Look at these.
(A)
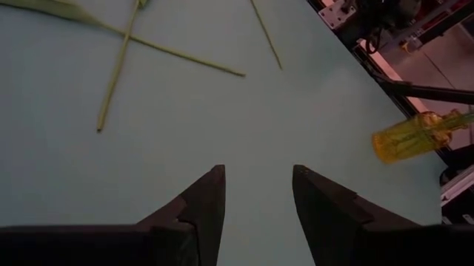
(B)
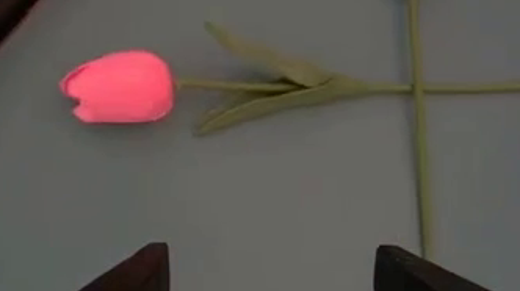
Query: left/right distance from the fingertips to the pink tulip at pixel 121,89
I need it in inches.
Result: Left: 2.4 inches
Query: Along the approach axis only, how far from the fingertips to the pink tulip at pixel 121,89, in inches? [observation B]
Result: Approximately 5.3 inches
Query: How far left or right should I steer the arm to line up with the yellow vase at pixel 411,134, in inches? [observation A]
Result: Right: 11.2 inches
